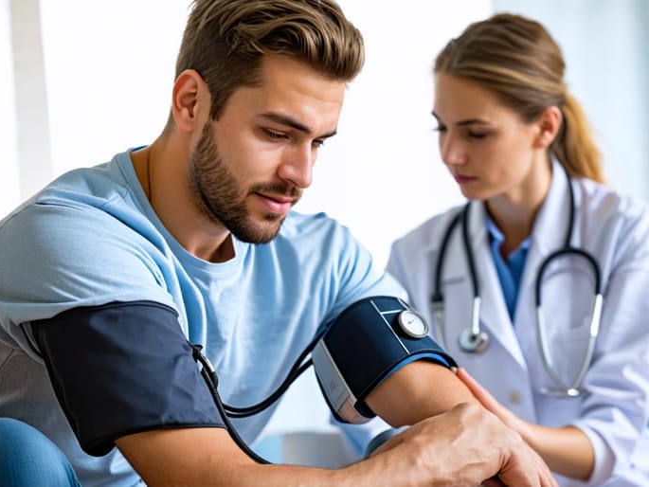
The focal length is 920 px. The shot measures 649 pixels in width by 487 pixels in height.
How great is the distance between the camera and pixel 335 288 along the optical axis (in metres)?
1.34

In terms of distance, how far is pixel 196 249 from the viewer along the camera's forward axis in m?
1.24

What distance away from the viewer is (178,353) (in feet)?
3.17

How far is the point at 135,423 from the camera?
919 mm

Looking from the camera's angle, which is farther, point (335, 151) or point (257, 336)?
point (335, 151)

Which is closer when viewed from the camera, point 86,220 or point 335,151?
point 86,220

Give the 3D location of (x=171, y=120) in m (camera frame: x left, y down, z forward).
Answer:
(0.21, -0.17, 1.26)

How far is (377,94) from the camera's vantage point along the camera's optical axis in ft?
7.92

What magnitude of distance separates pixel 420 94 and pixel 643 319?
1.03 m

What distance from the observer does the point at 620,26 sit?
310cm

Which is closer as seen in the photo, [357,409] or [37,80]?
[357,409]

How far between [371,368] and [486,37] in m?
0.83

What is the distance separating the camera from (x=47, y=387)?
3.69ft

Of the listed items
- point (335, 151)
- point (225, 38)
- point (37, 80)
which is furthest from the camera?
point (335, 151)

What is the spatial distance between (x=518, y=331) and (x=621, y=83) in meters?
1.64

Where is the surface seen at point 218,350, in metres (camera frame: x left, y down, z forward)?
(0.14, 0.14, 1.24)

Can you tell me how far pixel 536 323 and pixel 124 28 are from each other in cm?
109

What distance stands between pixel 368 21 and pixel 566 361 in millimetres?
1112

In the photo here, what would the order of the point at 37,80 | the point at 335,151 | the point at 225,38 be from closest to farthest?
the point at 225,38 < the point at 37,80 < the point at 335,151

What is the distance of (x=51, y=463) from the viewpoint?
3.21 feet

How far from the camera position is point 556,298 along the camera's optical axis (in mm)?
1752

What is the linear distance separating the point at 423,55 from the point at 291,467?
1.72 metres

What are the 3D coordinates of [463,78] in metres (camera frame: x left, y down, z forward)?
(-0.27, -0.32, 1.75)
